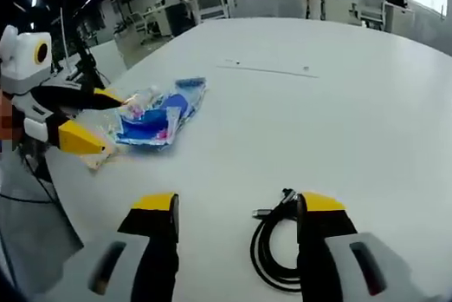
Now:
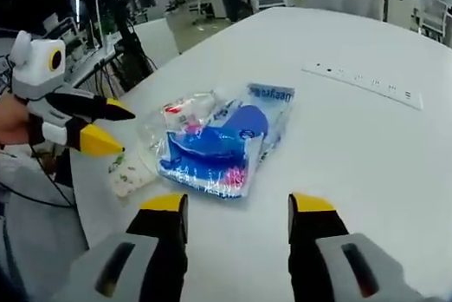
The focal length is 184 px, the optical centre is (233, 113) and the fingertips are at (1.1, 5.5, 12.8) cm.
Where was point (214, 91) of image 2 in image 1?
[151, 88]
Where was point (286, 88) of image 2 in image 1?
[199, 78]
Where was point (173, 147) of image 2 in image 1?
[125, 124]
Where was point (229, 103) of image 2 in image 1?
[162, 96]
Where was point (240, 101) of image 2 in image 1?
[169, 93]
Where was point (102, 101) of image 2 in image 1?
[89, 92]
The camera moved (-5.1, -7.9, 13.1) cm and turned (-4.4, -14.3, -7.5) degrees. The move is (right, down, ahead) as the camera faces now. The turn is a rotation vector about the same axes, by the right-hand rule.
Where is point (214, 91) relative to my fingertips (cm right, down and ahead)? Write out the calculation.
In image 1: (151, 88)
Lens distortion: too large to triangulate
Depth ≈ 33.3 cm
Right of the camera = (x - centre x) * depth / focal length = (214 - 233) * 33.3 / 184 = -3.4 cm
Down from the camera = (y - centre y) * depth / focal length = (91 - 113) * 33.3 / 184 = -4.0 cm
From the fingertips = (right, down, depth) - fingertips = (-3.4, -4.0, 33.3) - (1.1, 5.5, 12.8) = (-4.5, -9.5, 20.5) cm
Between the fingers? no
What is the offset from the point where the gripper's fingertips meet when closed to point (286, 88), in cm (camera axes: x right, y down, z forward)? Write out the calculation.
In image 1: (199, 78)
Lens distortion: too large to triangulate
Depth ≈ 30.7 cm
Right of the camera ≈ 9.1 cm
Down from the camera ≈ -4.2 cm
From the fingertips = (right, down, depth) - fingertips = (9.1, -4.2, 30.7) - (1.1, 5.5, 12.8) = (8.0, -9.7, 17.9) cm
Between the fingers? no
